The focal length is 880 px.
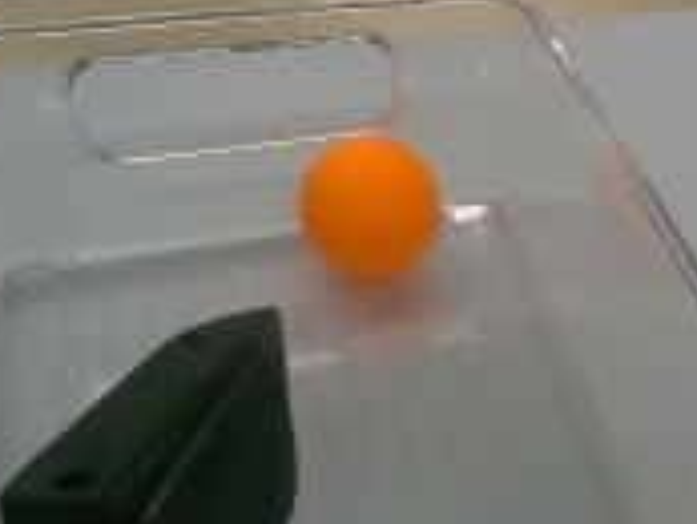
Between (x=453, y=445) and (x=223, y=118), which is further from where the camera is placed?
(x=223, y=118)

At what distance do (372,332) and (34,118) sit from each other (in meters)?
0.150

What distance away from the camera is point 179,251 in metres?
0.279

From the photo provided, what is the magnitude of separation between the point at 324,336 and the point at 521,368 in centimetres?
5.7

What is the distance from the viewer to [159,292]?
26.8 cm

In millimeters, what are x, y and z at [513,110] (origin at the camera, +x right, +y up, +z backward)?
(62, 56, -323)

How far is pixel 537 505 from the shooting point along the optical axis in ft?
0.689

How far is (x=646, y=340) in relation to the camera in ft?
0.795

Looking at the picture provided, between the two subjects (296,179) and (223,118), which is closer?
(296,179)

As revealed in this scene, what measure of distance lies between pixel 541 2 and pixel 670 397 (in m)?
0.254

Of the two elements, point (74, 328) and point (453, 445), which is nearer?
point (453, 445)

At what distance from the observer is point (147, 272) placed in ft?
0.899

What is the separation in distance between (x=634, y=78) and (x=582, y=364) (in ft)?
0.490

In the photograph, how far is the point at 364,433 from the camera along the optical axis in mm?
229

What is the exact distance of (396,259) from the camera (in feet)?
0.797

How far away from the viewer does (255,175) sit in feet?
0.990

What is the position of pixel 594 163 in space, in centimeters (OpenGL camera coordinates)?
(8.7, 3.5, -30.0)

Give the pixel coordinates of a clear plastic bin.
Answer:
(686, 364)
